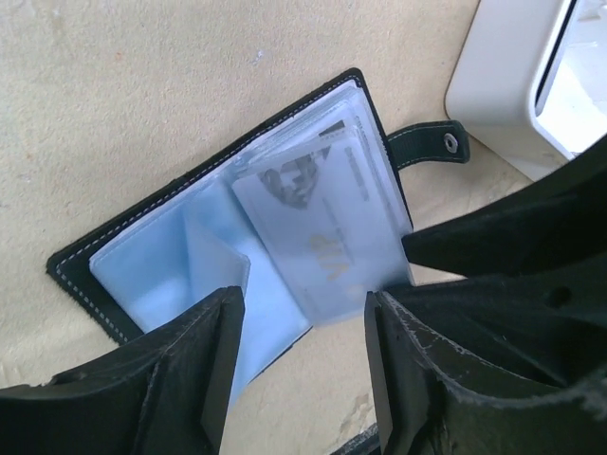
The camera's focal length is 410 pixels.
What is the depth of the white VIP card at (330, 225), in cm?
18.2
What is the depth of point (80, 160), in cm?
14.4
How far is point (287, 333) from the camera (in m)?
0.21
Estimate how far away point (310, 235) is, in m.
0.18
